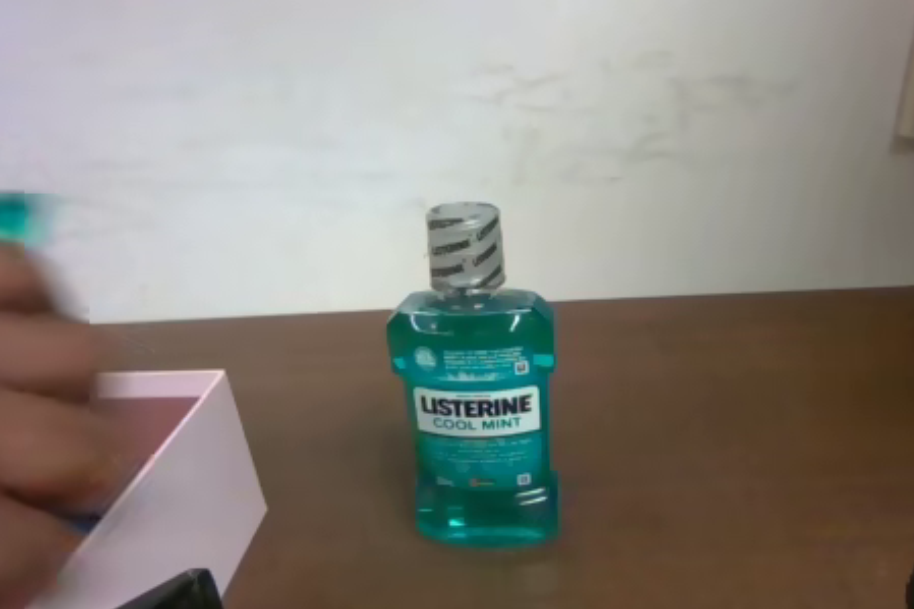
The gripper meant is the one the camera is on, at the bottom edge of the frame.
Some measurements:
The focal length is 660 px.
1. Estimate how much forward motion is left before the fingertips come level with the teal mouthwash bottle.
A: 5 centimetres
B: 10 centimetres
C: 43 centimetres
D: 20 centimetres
D: 20 centimetres
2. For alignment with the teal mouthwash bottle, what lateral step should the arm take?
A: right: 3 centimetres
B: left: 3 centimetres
B: left: 3 centimetres
